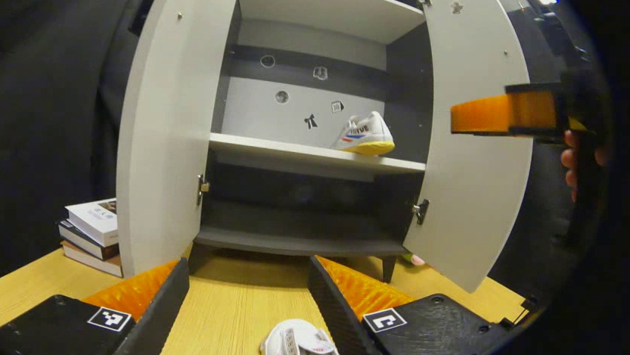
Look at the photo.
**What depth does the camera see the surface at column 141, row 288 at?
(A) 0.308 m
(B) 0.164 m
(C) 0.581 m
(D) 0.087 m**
(D)

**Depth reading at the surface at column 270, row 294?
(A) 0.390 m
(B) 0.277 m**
(A)

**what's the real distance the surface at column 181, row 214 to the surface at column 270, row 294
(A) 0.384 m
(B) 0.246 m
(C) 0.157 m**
(B)

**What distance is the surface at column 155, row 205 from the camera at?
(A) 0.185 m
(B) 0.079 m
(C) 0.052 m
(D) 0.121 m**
(A)

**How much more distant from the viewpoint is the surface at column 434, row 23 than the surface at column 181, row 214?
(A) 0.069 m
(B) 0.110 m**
(B)

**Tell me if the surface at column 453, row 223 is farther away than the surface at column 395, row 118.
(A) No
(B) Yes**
(A)

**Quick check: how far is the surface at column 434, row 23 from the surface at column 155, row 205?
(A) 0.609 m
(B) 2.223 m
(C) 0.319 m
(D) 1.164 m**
(A)

